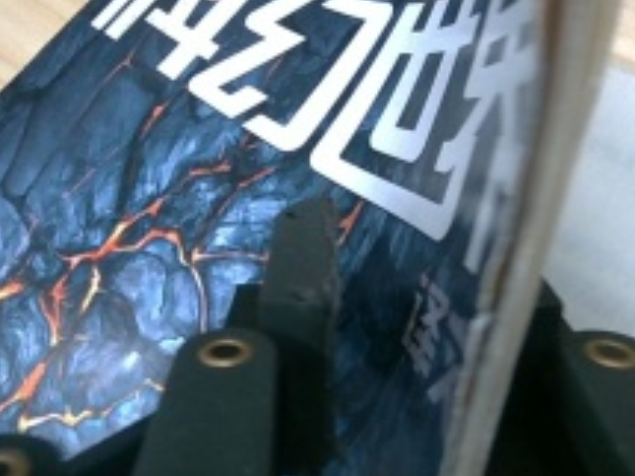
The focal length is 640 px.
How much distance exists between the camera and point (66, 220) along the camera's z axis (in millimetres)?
156

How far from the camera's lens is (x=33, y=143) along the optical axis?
6.67 inches

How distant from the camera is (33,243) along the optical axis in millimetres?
156

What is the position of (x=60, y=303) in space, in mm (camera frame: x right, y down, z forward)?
(-58, 15, 147)

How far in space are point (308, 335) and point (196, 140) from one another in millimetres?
93

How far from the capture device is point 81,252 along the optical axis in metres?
0.151

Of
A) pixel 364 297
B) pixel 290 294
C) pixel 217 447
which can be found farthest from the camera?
pixel 364 297

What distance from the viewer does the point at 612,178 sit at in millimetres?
128

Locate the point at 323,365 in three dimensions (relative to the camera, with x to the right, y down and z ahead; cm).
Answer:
(0.1, 1.5, 7.6)

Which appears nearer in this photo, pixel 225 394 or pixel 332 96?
pixel 225 394

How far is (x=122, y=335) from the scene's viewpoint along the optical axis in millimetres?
139

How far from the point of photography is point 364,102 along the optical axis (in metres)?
0.141

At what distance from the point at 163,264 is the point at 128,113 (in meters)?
0.047

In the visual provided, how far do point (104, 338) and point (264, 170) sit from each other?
2.00 inches

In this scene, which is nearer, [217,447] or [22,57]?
[217,447]

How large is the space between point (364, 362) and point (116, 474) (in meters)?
0.041

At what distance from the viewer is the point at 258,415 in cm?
6.2

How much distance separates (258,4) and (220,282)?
0.081 metres

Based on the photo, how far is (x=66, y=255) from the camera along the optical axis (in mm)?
152

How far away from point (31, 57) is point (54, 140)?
0.141 ft

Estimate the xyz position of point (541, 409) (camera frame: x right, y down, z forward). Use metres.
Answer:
(0.026, 0.020, 0.075)

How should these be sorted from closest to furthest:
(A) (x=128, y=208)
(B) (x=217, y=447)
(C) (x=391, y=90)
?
(B) (x=217, y=447)
(C) (x=391, y=90)
(A) (x=128, y=208)

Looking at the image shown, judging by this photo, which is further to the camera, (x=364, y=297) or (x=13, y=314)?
(x=13, y=314)
